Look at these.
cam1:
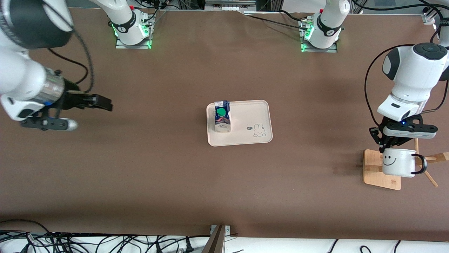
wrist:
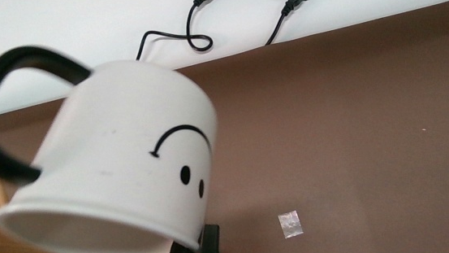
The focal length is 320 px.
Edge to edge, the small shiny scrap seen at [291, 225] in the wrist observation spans 2.5 centimeters.
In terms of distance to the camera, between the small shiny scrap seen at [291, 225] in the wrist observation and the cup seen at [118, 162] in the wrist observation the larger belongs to the small shiny scrap.
